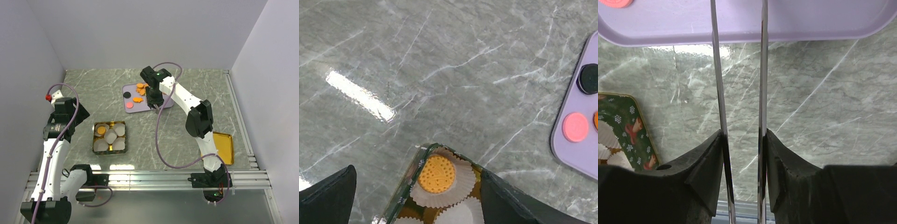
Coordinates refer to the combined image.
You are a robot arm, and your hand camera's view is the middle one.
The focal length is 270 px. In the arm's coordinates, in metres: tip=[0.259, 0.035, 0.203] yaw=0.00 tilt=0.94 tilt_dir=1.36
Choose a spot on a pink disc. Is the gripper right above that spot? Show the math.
Pink disc: at (575, 127)
Spot straight below the gripper: (380, 160)
Error right in the image ≈ 0.285 m
Error up in the image ≈ 0.051 m
Image right, in the arm's axes = (cos(yaw), sin(yaw)) = (cos(0.00), sin(0.00)) = (1.000, 0.000)
Image up, in the arm's axes = (-sin(yaw), cos(yaw)) = (0.000, 1.000)
Move = error right * image right + error up * image up = 0.285 * (1.000, 0.000) + 0.051 * (0.000, 1.000) = (0.285, 0.051) m
New position = tip + move = (0.259, 0.035) + (0.285, 0.051) = (0.544, 0.086) m
Distance to move = sqrt(0.285^2 + 0.051^2) = 0.290 m
Lined up (within 0.02 m)? 0.290 >= 0.02, so no
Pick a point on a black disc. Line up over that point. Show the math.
Black disc: at (591, 79)
Spot straight below the gripper: (380, 160)
Error right in the image ≈ 0.306 m
Error up in the image ≈ 0.123 m
Image right, in the arm's axes = (cos(yaw), sin(yaw)) = (cos(0.00), sin(0.00)) = (1.000, 0.000)
Image up, in the arm's axes = (-sin(yaw), cos(yaw)) = (0.000, 1.000)
Move = error right * image right + error up * image up = 0.306 * (1.000, 0.000) + 0.123 * (0.000, 1.000) = (0.306, 0.123) m
New position = tip + move = (0.259, 0.035) + (0.306, 0.123) = (0.565, 0.158) m
Distance to move = sqrt(0.306^2 + 0.123^2) = 0.330 m
Lined up already (within 0.02 m)? 0.330 >= 0.02, so no
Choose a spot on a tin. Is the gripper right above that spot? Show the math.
Tin: at (388, 223)
Spot straight below the gripper: (380, 160)
Error right in the image ≈ 0.005 m
Error up in the image ≈ -0.067 m
Image right, in the arm's axes = (cos(yaw), sin(yaw)) = (cos(0.00), sin(0.00)) = (1.000, 0.000)
Image up, in the arm's axes = (-sin(yaw), cos(yaw)) = (0.000, 1.000)
Move = error right * image right + error up * image up = 0.005 * (1.000, 0.000) + (-0.067) * (0.000, 1.000) = (0.005, -0.067) m
New position = tip + move = (0.259, 0.035) + (0.005, -0.067) = (0.264, -0.032) m
Distance to move = sqrt(0.005^2 + (-0.067)^2) = 0.067 m
Lined up (within 0.02 m)? 0.067 >= 0.02, so no
